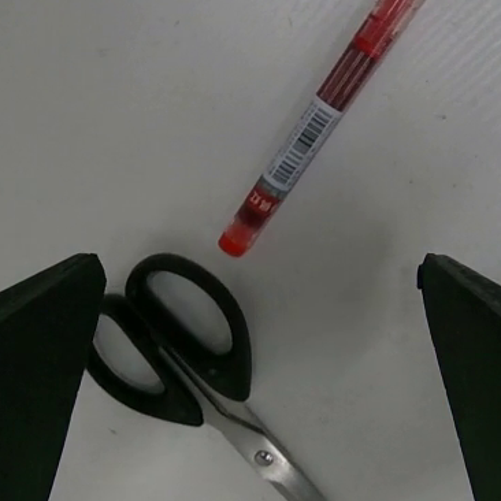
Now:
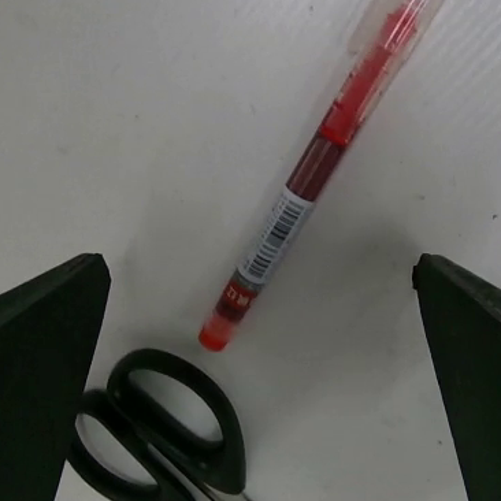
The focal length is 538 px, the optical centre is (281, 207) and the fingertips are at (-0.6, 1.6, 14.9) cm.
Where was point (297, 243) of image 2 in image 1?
[321, 154]
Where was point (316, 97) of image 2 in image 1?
[352, 13]
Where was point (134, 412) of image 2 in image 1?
[150, 314]
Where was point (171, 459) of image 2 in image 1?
[180, 363]
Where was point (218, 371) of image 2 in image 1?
[233, 279]
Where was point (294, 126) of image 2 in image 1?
[328, 40]
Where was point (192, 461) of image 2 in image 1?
[201, 367]
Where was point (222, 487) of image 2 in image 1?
[227, 394]
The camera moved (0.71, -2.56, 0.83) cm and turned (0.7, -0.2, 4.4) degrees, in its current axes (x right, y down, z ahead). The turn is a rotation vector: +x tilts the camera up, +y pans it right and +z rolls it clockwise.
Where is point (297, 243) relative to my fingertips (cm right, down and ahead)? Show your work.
Match in image 1: (321, 154)
Lens distortion: small
Without the rotation = (321, 154) rotated by (-0.7, 0.2, -4.4) degrees = (319, 158)
Disparity in y = 158 - 243 = -85 px
Pixels from centre = 158 - 207 = -49 px
Depth = (focal length · move down - pixels from centre · move ahead) / disparity = (538 · (-2.56) - (-49) · 0.83) / (-85) = (-1377.28 - (-40.67)) / (-85) = -1336.61 / (-85) = 15.7 cm
Right of the camera = (x - centre x) · depth / focal length = (297 - 281) · 15.7 / 538 = 0.5 cm
Down from the camera = (y - centre y) · depth / focal length = (243 - 207) · 15.7 / 538 = 1.1 cm
From the fingertips = (right, down, depth) - fingertips = (0.5, 1.1, 15.7) - (-0.6, 1.6, 14.9) = (1.1, -0.5, 0.8) cm
Between the fingers? maybe
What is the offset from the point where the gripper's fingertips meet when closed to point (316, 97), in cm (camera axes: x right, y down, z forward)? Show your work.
Match in image 1: (352, 13)
Lens distortion: small
Without the rotation = (352, 13) rotated by (-0.7, 0.2, -4.4) degrees = (339, 15)
Disparity in y = 15 - 97 = -82 px
Pixels from centre = 15 - 207 = -192 px
Depth = (focal length · move down - pixels from centre · move ahead) / disparity = (538 · (-2.56) - (-192) · 0.83) / (-82) = (-1377.28 - (-159.36)) / (-82) = -1217.92 / (-82) = 14.9 cm
Right of the camera = (x - centre x) · depth / focal length = (316 - 281) · 14.9 / 538 = 1.0 cm
Down from the camera = (y - centre y) · depth / focal length = (97 - 207) · 14.9 / 538 = -3.0 cm
From the fingertips = (right, down, depth) - fingertips = (1.0, -3.0, 14.9) - (-0.6, 1.6, 14.9) = (1.6, -4.6, 0.0) cm
Between the fingers? no
